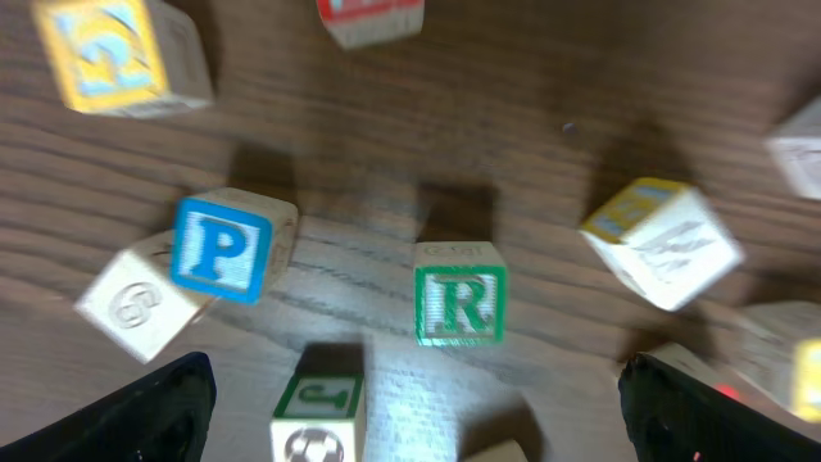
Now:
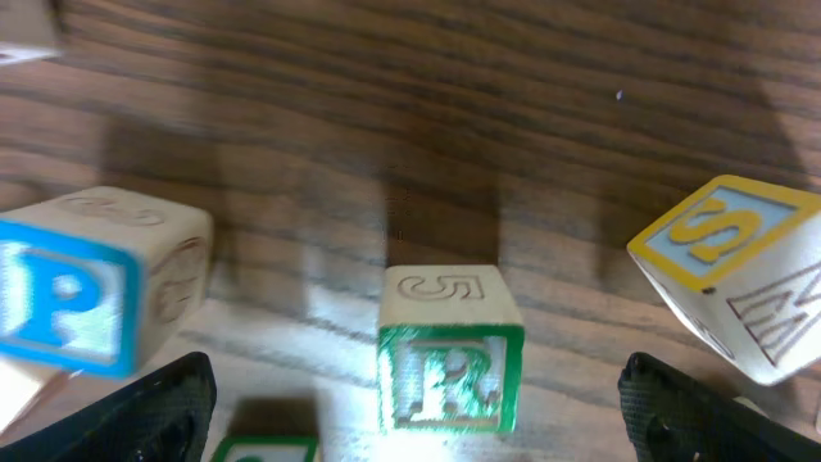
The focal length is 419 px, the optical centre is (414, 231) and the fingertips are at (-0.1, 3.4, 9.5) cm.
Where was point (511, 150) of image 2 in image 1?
[499, 163]
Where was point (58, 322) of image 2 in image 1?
[217, 264]
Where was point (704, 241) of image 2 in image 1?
[626, 218]
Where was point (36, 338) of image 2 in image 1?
[200, 275]
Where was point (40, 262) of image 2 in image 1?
[211, 225]
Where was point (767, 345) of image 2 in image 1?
[661, 277]
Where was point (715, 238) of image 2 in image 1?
[631, 215]
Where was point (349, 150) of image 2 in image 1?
[393, 163]
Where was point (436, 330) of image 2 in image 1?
[451, 269]
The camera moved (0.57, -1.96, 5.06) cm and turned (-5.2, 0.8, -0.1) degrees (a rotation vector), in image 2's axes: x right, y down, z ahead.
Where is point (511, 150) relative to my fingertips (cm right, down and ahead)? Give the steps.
Same point in image 1: (499, 163)
Lens distortion: small
Without the rotation = (499, 163) rotated by (5.2, -0.8, 0.1) degrees = (495, 124)
Shift in y = 124 - 150 = -26 px
Pixels from centre = 124 - 231 = -107 px
Depth = (focal length * move down - pixels from centre * move ahead) / shift = (419 * (-1.96) - (-107) * 5.06) / (-26) = (-821.24 - (-541.42)) / (-26) = -279.82 / (-26) = 10.8 cm
Right of the camera = (x - centre x) * depth / focal length = (511 - 414) * 10.8 / 419 = 2.5 cm
Down from the camera = (y - centre y) * depth / focal length = (150 - 231) * 10.8 / 419 = -2.1 cm
From the fingertips = (right, down, depth) - fingertips = (2.5, -2.1, 10.8) - (-0.1, 3.4, 9.5) = (2.6, -5.5, 1.3) cm
Is that point where the fingertips would close? no
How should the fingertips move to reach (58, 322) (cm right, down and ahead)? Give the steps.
Same point in image 1: (217, 264)
Lens distortion: small
Without the rotation = (217, 264) rotated by (5.2, -0.8, 0.1) degrees = (210, 226)
Shift in x = 210 - 58 = 152 px
Pixels from centre = 210 - 414 = -204 px
Depth = (focal length * move right - pixels from centre * move ahead) / shift = (419 * 0.57 - (-204) * 5.06) / 152 = (238.83 - (-1032.24)) / 152 = 1271.07 / 152 = 8.4 cm
Right of the camera = (x - centre x) * depth / focal length = (58 - 414) * 8.4 / 419 = -7.1 cm
Down from the camera = (y - centre y) * depth / focal length = (322 - 231) * 8.4 / 419 = 1.8 cm
From the fingertips = (right, down, depth) - fingertips = (-7.1, 1.8, 8.4) - (-0.1, 3.4, 9.5) = (-7.0, -1.6, -1.1) cm
Is that point where the fingertips would close? no
